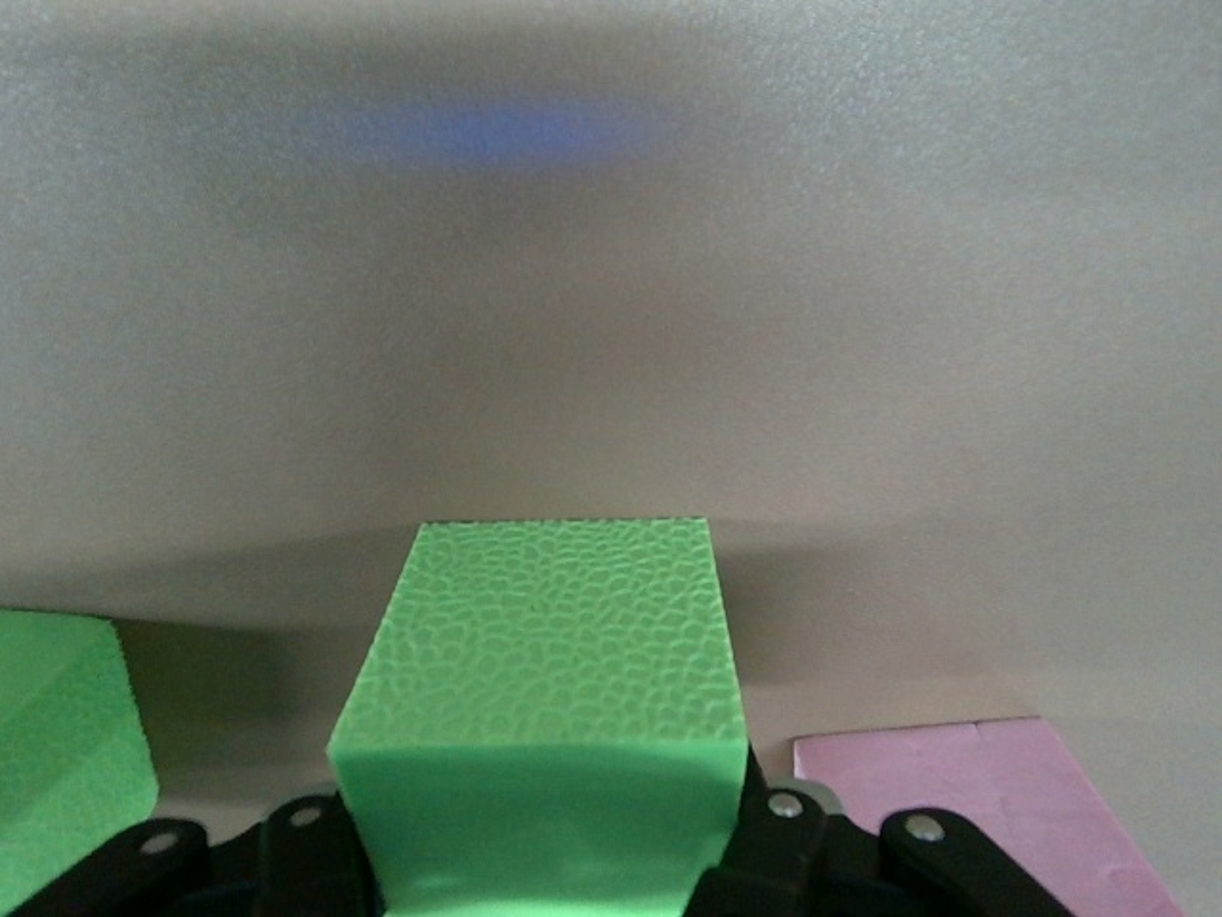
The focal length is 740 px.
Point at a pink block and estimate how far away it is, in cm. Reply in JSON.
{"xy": [1007, 774], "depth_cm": 17.0}
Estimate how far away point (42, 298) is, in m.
0.135
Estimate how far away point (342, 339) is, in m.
0.138
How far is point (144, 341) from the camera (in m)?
0.139
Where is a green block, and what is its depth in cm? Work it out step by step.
Pixel: (541, 736)
Edge pixels: (340, 718), (741, 718)
Size in the image = 741 - 340 = 401 px
True size: about 6.0 cm
Depth = focal length * true size / size in the image = 740 * 6.0 / 401 = 11.1 cm
